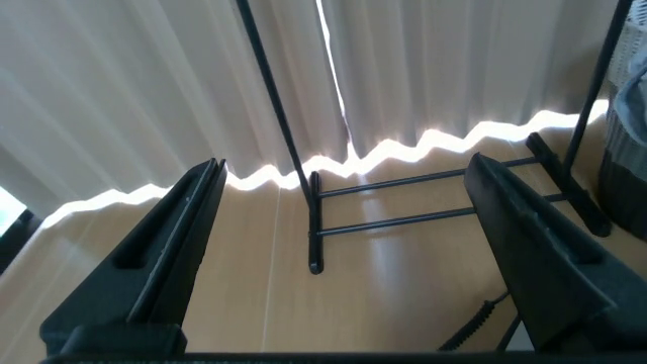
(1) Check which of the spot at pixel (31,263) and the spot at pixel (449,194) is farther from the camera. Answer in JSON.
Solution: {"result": "spot at pixel (31,263)"}
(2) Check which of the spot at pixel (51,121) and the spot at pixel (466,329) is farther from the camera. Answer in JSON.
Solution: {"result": "spot at pixel (51,121)"}
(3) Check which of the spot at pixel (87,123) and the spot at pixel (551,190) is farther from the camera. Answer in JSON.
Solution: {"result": "spot at pixel (87,123)"}
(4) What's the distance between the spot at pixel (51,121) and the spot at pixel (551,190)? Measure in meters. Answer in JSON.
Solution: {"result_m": 1.620}
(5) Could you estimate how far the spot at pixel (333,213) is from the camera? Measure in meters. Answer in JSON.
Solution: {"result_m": 1.106}
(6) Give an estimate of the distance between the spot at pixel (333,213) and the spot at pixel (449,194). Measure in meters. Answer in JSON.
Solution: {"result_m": 0.371}
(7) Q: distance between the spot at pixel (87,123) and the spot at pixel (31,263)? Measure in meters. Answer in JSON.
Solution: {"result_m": 0.625}
